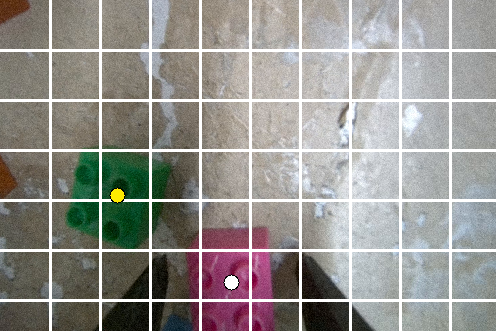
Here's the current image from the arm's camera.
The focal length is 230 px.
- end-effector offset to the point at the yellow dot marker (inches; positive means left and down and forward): 1.8, -1.2, 0.3
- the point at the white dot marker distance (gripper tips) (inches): 0.5
